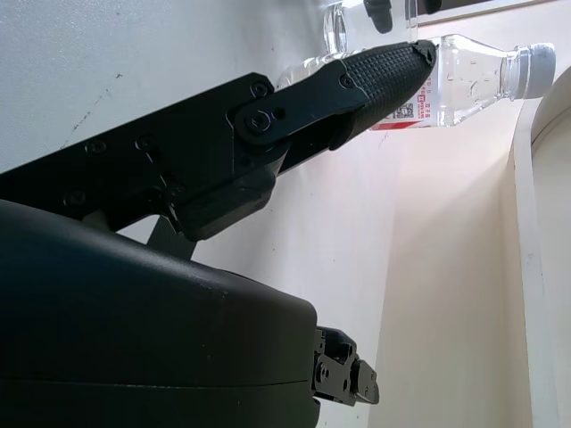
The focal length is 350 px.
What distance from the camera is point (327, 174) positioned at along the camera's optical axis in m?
0.366

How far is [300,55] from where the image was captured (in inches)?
11.23

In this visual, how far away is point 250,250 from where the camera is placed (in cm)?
23.8

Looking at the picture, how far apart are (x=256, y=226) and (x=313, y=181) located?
0.355ft

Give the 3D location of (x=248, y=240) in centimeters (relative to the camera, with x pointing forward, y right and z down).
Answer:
(23.6, -3.0, 1.7)

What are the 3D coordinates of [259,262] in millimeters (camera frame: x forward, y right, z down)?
(251, -24, 34)

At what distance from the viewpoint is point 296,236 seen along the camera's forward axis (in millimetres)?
304

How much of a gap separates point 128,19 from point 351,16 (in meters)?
0.238

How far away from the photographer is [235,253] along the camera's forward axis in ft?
0.732

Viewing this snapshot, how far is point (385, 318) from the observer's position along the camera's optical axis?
1.976ft

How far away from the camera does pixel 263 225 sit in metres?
0.253

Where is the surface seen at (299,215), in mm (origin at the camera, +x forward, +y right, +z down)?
(308, 6, 0)

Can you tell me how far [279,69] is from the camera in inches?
10.13

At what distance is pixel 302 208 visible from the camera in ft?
1.029
